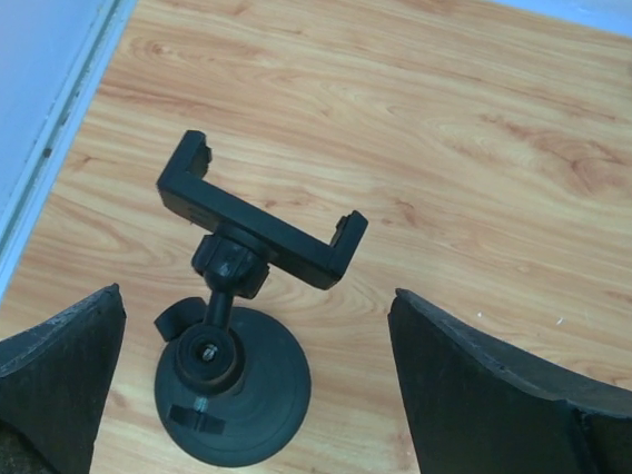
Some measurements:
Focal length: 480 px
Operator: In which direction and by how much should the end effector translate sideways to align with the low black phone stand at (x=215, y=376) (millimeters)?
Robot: 14 millimeters to the left
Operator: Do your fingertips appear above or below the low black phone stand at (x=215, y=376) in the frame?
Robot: above
